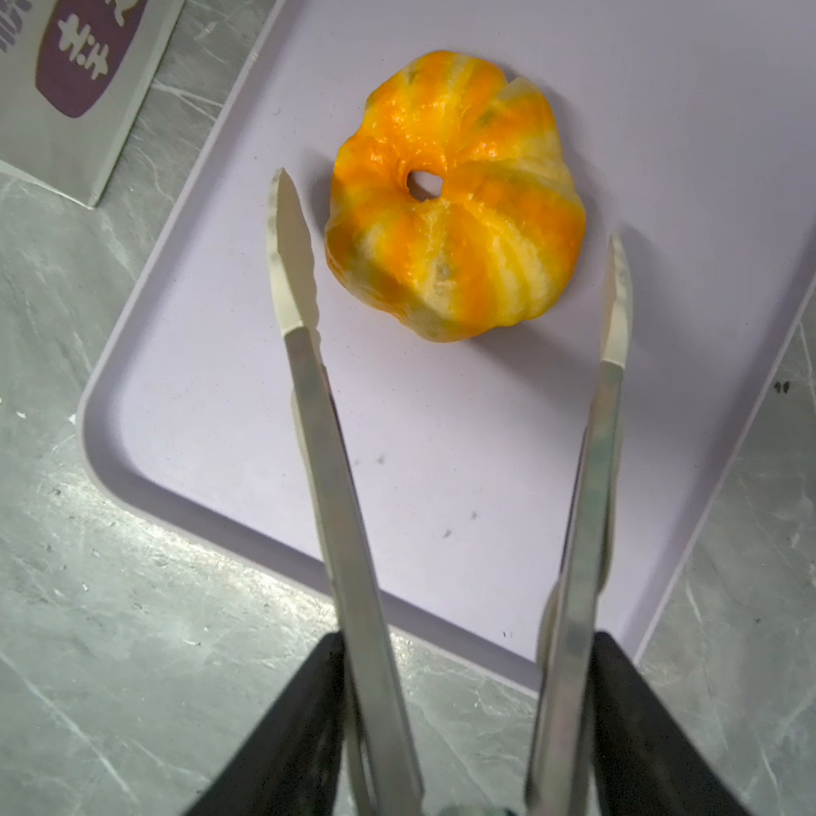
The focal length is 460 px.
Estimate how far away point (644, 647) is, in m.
0.23
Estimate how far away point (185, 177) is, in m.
0.20
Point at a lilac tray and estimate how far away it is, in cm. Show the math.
Location: (698, 211)
Edges: (221, 112), (775, 369)
Apparent size = sqrt((775 - 221)^2 + (369 - 112)^2) = 611 px
True size: about 28.0 cm
Distance from the camera = focal length * true size / apparent size = 460 * 28.0 / 611 = 21.1 cm
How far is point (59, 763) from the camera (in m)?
0.20
